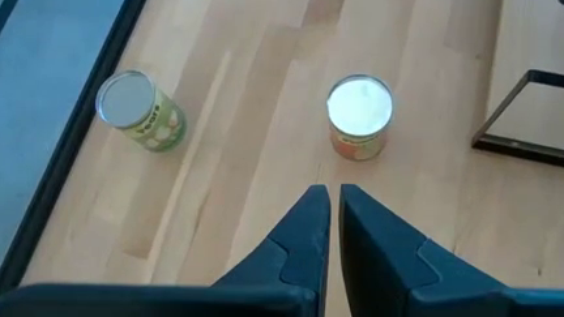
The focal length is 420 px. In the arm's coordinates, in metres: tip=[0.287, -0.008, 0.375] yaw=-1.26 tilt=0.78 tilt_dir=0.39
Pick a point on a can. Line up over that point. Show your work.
Can: pixel (135, 106)
Going straight down, the gripper lands at: (330, 294)
Offset right in the picture ≈ -0.205 m
Offset up in the picture ≈ 0.187 m
Picture right, in the arm's axes = (cos(yaw), sin(yaw)) = (cos(-1.26), sin(-1.26)) = (0.306, -0.952)
Picture up, in the arm's axes = (-sin(yaw), cos(yaw)) = (0.952, 0.306)
Move = offset right · picture right + offset up · picture up = -0.205 · (0.306, -0.952) + 0.187 · (0.952, 0.306) = (0.115, 0.252) m
Goal = tip + move = (0.287, -0.008) + (0.115, 0.252) = (0.402, 0.244) m
Distance to move = √(0.115² + 0.252²) = 0.277 m
Already lined up (within 0.02 m)? 0.277 ≥ 0.02, so no
